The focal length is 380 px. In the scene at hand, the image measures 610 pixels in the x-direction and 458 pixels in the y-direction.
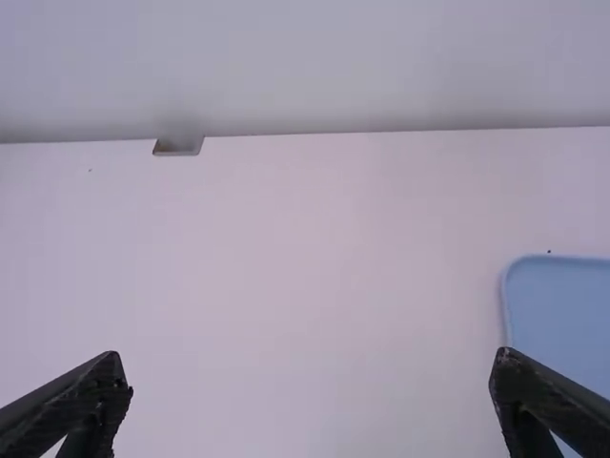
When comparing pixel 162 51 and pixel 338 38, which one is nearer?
pixel 338 38

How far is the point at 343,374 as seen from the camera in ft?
1.022

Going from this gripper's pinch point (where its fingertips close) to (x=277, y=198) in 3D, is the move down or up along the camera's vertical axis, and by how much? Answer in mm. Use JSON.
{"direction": "up", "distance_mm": 73}

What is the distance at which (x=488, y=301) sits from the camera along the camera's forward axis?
1.080 feet

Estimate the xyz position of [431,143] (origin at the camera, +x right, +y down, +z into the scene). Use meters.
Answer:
(0.146, -0.105, 0.435)

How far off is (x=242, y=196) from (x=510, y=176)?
292 millimetres

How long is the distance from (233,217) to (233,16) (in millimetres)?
202

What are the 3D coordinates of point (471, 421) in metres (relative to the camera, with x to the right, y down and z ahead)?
(0.126, 0.143, 0.282)

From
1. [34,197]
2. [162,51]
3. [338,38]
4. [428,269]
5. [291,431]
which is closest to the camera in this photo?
[291,431]

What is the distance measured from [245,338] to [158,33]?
32.6cm

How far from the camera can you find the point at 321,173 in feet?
1.410

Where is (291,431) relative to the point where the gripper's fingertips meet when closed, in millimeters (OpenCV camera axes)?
(-13, 121, 198)

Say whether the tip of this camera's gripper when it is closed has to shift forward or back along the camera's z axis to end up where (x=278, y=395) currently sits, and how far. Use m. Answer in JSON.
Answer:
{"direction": "forward", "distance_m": 0.213}

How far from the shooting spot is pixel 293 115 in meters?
0.469

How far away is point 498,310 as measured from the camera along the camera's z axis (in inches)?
12.73

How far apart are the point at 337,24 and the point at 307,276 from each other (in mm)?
250

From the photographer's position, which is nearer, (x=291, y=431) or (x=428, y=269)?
(x=291, y=431)

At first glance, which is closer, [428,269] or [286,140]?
[428,269]

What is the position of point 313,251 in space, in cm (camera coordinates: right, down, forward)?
(0.7, 1.8, 37.6)

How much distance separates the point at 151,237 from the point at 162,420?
0.620 feet

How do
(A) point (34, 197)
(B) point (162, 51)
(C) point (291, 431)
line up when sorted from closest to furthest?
(C) point (291, 431), (B) point (162, 51), (A) point (34, 197)

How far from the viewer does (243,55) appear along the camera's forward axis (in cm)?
40.6

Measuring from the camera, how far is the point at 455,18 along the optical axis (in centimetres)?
35.3

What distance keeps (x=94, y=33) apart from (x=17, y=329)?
1.042 feet

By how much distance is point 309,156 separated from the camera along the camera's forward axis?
0.446 metres

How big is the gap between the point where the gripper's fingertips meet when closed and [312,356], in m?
0.238

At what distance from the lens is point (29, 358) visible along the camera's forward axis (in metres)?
0.351
